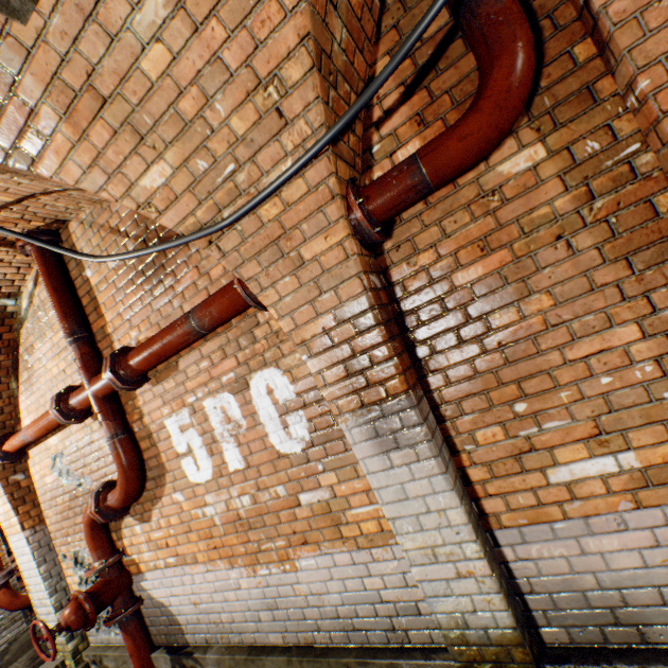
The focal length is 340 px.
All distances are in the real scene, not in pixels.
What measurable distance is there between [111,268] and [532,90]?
10.7ft

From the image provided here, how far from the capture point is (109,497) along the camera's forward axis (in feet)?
10.3

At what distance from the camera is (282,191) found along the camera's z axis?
1.68 meters

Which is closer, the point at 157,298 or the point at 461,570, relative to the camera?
the point at 461,570

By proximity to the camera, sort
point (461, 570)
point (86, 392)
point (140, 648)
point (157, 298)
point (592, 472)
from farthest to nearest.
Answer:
point (140, 648), point (86, 392), point (157, 298), point (461, 570), point (592, 472)

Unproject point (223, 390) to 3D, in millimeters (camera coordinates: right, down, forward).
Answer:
(-851, 433, 2605)

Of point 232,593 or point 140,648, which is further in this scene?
point 140,648

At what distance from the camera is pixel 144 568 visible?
3375 mm

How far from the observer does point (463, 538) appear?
175 cm

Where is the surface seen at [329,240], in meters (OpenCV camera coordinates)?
(-0.03, -0.48, 1.72)

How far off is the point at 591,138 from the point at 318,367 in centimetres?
167

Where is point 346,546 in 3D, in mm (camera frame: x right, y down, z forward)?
(81, 1440, 2306)

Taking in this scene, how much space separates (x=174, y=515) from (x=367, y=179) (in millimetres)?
3201

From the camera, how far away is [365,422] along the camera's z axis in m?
1.89

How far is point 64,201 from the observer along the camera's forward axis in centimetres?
278

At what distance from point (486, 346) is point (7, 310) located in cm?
475

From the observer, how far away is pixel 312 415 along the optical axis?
2.28 meters

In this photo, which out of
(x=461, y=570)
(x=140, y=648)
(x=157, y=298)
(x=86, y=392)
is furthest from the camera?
(x=140, y=648)

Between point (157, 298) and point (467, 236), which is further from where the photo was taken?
point (157, 298)

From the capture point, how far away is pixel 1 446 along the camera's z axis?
3954mm

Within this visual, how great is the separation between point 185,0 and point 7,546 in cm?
1273

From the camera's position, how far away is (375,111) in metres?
1.85

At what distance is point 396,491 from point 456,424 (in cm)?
50
